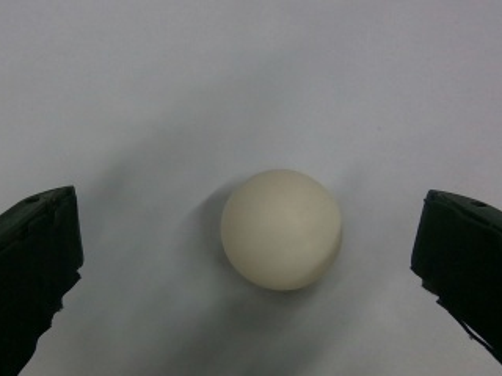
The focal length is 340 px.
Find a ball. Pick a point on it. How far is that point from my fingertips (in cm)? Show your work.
Where the fingertips would meet: at (244, 210), depth ~ 11.4 cm
Ball: at (281, 229), depth ~ 9.9 cm
Ahead = object depth - fingertip depth = 9.9 - 11.4 = -1.5 cm
Right of the fingertips ~ 1.0 cm
Down from the fingertips ~ 0.5 cm
Straight-line distance = sqrt(ahead**2 + right**2 + down**2) = sqrt((-1.5)**2 + 1.0**2 + 0.5**2) = 1.9 cm
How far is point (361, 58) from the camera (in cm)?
15.9
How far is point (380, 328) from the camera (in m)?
0.12
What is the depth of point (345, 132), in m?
0.15
